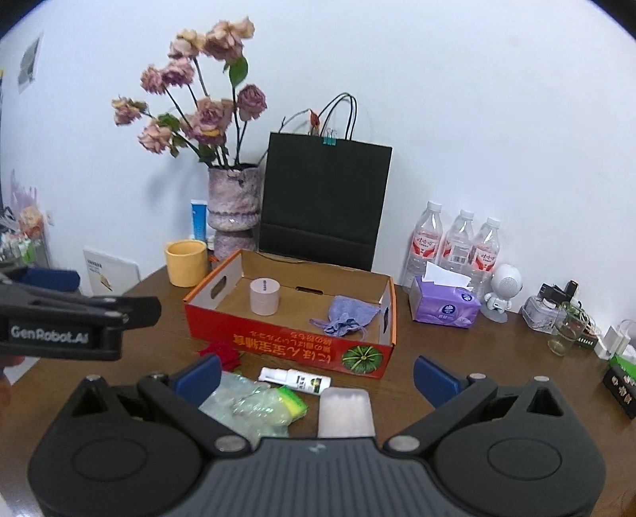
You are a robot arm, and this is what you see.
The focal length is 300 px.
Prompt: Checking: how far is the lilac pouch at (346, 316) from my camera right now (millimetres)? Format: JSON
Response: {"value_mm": 526}

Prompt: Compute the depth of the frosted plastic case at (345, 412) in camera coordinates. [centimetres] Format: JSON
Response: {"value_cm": 32.9}

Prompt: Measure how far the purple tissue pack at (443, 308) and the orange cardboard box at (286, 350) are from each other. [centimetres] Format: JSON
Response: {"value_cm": 32.9}

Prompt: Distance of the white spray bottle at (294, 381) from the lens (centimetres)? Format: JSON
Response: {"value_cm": 38.5}

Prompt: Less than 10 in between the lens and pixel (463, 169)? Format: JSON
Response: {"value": false}

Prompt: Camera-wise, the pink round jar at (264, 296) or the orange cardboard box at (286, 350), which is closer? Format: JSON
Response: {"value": "orange cardboard box"}

